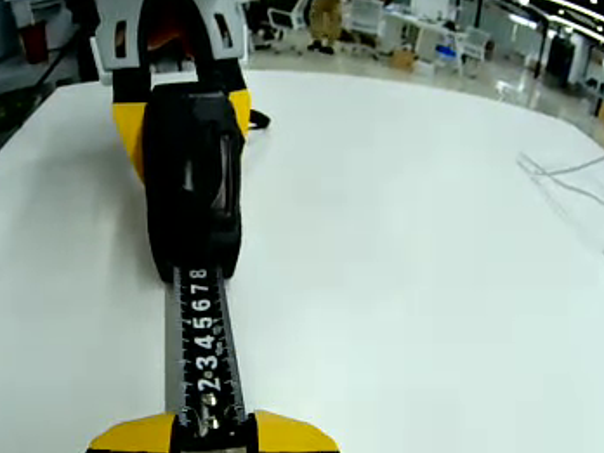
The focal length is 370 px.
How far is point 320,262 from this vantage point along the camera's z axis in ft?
0.647

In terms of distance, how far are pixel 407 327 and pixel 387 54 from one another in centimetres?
436.8

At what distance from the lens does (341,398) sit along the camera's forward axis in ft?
0.454

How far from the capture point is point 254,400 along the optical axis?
0.432ft

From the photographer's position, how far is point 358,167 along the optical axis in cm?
28.6

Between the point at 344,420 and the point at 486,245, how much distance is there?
16.5cm

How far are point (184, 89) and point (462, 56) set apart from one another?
4.677 meters

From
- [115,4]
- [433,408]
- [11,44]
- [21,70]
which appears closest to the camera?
[433,408]

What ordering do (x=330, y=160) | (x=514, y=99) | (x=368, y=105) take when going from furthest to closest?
(x=514, y=99) → (x=368, y=105) → (x=330, y=160)

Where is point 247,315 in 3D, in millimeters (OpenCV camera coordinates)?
(-24, 41, 164)

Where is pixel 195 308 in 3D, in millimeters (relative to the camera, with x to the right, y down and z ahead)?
(-44, 35, 147)

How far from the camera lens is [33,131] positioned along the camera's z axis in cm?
30.3

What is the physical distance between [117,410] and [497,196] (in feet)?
1.034

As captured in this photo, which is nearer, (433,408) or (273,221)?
(433,408)

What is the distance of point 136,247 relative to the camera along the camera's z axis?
0.185m

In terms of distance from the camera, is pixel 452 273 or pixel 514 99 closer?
pixel 452 273

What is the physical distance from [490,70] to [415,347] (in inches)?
210.01

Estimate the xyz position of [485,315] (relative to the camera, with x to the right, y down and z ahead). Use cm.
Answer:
(10.6, 4.8, 18.7)

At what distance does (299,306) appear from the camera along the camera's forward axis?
0.567ft

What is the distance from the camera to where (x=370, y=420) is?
0.133m

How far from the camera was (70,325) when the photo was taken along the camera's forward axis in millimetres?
137

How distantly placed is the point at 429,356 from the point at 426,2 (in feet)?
19.175

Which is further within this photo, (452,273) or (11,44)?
(11,44)
